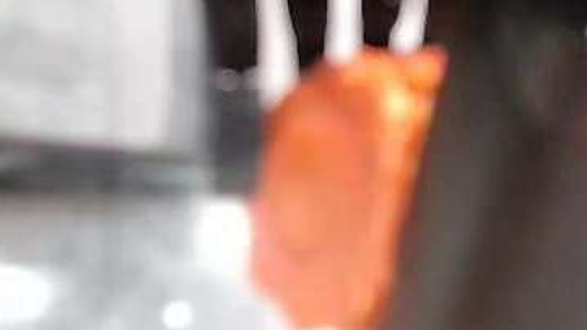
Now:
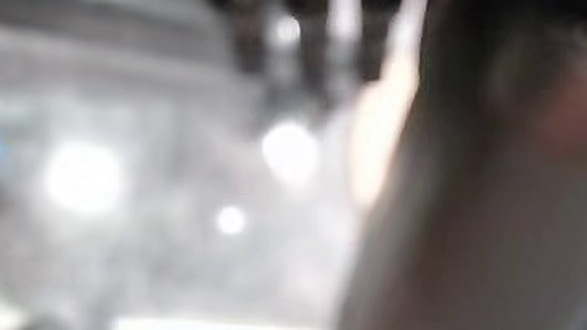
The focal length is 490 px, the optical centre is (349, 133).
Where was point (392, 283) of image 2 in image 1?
on the gripper
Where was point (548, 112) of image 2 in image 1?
on the gripper
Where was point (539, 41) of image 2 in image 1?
on the gripper
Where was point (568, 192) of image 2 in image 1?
on the gripper
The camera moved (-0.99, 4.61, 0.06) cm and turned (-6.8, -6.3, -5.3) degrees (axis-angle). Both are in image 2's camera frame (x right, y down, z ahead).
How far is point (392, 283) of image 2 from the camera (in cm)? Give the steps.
Match in image 1: it moves with the camera, so can't triangulate
Estimated depth ≈ 7.0 cm
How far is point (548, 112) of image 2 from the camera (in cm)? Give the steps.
Match in image 1: it moves with the camera, so can't triangulate
Estimated depth ≈ 4.8 cm
